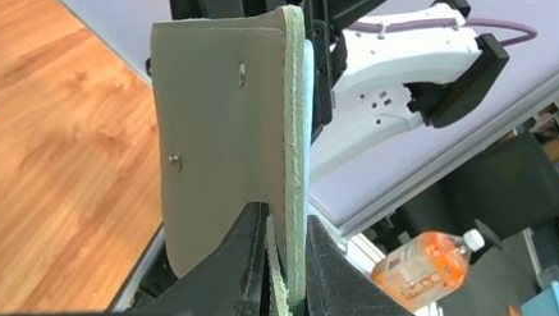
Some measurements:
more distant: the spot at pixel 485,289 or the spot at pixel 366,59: spot at pixel 485,289
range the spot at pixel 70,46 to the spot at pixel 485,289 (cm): 365.3
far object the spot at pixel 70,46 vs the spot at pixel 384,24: spot at pixel 70,46
